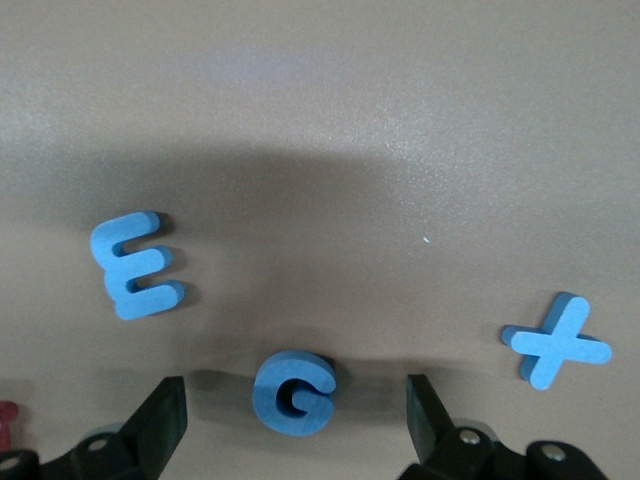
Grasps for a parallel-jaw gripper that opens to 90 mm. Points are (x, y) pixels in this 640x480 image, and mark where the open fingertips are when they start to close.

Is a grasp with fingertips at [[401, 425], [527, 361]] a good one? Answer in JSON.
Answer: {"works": false, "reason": "finger_hits_object"}

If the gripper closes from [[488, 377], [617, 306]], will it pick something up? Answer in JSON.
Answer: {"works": true}

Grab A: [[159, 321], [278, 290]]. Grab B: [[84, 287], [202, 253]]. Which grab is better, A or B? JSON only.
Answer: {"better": "B", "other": "slips"}

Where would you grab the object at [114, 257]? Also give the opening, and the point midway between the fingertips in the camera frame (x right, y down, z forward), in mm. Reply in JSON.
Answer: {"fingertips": [[82, 279], [199, 247]], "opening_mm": 46, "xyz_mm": [-67, 8, 141]}

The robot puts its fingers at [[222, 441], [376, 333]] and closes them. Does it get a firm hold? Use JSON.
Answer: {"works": true}

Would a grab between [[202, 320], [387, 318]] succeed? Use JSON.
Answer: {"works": false, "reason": "misses"}

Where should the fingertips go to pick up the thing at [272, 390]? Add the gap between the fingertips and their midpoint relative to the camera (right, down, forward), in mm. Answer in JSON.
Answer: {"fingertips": [[227, 382], [363, 399]], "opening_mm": 53, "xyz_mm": [-10, 58, 149]}

